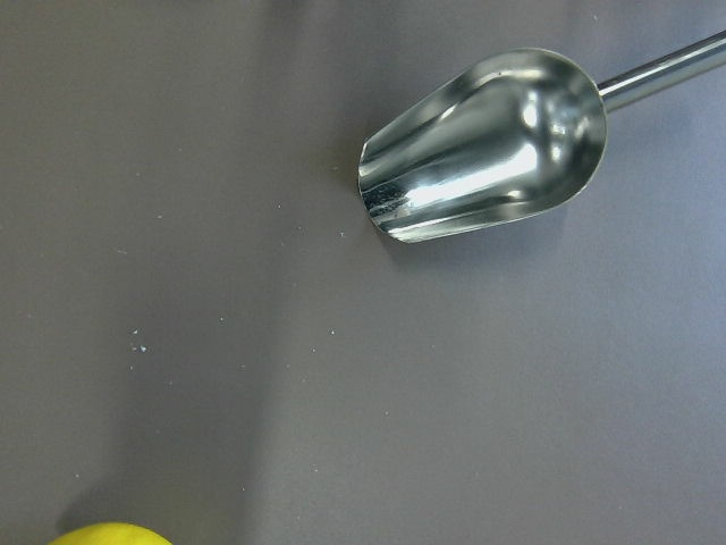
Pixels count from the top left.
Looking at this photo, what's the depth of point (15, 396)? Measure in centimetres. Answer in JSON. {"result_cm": 31.9}
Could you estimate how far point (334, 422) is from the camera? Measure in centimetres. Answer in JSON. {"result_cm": 33.0}
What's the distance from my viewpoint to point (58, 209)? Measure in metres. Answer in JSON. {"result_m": 0.325}
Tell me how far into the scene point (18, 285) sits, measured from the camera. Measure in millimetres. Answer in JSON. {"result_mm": 322}
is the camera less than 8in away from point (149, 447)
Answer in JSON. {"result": false}
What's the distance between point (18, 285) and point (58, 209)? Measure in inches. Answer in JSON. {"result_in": 2.1}
